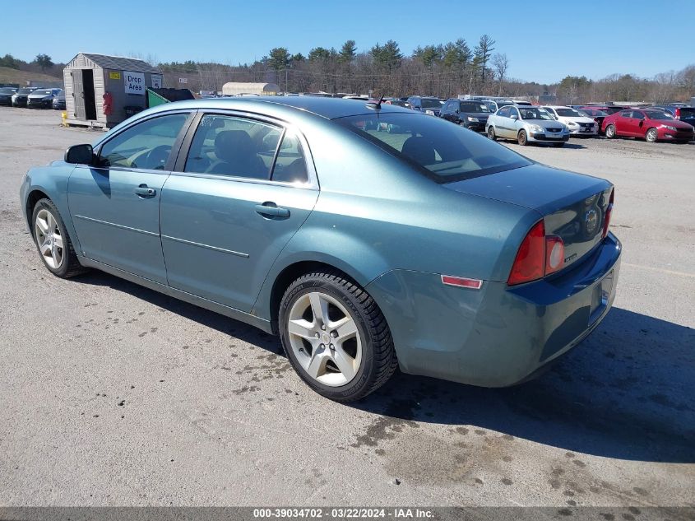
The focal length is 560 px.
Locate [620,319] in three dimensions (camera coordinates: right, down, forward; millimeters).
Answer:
(2161, 469, 4441)

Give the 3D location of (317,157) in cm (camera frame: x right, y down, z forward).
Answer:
(-17, -59, 321)

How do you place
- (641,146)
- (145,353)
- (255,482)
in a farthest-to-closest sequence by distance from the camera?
1. (641,146)
2. (145,353)
3. (255,482)

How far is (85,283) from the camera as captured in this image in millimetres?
5125

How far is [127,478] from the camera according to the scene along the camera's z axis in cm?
261

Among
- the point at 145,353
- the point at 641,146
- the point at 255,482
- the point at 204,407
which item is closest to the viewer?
the point at 255,482

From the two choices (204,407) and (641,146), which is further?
(641,146)

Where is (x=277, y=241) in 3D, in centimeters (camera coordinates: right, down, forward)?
(-40, -11, 323)

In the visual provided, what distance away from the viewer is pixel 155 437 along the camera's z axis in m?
2.91

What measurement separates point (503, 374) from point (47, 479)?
7.19 feet

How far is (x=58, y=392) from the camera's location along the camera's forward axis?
10.9ft

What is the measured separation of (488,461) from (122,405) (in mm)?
2027

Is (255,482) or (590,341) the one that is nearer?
(255,482)

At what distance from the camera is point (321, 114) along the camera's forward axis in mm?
3420

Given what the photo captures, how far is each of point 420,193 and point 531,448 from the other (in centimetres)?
142

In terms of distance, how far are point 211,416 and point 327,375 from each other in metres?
0.68

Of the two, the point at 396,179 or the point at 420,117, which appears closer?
the point at 396,179

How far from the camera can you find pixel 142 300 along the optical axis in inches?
187

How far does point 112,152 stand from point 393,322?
114 inches

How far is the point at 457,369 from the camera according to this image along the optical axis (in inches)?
109

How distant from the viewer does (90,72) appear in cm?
2512

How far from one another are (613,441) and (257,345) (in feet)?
7.58

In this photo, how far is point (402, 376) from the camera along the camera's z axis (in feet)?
11.8
